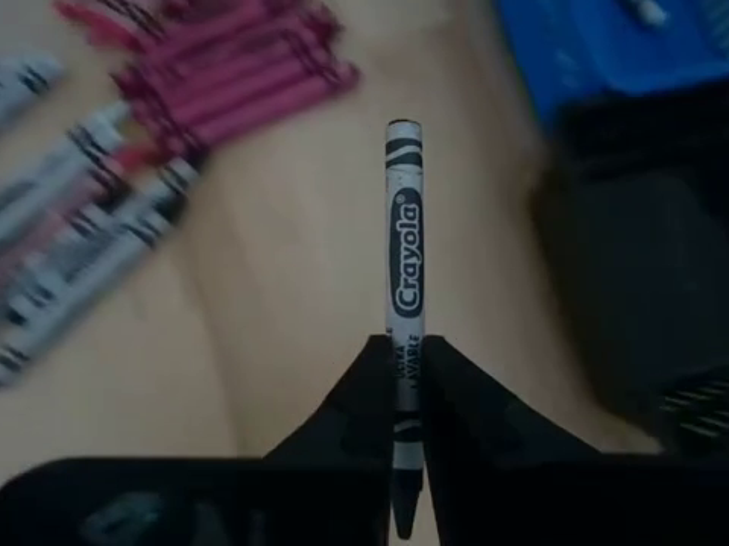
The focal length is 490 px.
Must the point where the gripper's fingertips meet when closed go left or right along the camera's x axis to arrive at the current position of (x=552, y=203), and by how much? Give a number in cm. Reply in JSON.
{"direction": "right", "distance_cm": 5.5}

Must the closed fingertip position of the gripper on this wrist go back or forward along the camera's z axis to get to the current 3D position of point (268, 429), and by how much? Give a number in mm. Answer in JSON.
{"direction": "forward", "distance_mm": 59}

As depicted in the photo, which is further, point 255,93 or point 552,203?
point 255,93

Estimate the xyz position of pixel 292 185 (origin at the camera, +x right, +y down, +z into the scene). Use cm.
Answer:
(-2.8, -3.4, 19.0)

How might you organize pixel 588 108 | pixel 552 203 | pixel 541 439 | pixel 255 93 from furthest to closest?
pixel 255 93, pixel 552 203, pixel 588 108, pixel 541 439

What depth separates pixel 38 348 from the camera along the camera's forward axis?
0.538 feet

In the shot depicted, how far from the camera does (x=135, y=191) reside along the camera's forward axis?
18.1 cm

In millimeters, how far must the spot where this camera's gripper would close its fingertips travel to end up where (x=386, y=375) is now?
26

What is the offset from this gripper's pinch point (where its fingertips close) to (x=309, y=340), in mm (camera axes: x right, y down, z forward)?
(-29, 4, 67)

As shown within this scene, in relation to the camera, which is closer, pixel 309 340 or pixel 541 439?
pixel 541 439

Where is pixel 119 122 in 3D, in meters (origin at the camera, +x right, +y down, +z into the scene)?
(-0.094, -0.058, 0.187)

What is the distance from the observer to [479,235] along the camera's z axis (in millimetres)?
193

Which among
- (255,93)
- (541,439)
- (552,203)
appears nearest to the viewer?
(541,439)

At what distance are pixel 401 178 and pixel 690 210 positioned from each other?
157mm

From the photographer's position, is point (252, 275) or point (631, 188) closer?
point (252, 275)

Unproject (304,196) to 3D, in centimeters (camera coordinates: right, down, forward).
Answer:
(-2.3, -2.9, 19.0)

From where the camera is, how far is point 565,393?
0.18 metres

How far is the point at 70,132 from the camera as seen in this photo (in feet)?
0.59

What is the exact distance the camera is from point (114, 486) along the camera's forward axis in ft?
0.11

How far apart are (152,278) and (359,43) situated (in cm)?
12.8

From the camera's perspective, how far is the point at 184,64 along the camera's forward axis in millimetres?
191

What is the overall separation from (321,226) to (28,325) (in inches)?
4.17

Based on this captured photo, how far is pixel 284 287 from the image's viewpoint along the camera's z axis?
7.11 inches

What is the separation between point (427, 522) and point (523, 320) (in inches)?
3.14

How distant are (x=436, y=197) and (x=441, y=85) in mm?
51

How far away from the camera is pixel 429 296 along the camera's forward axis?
185 millimetres

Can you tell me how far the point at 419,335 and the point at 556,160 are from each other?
0.272 feet
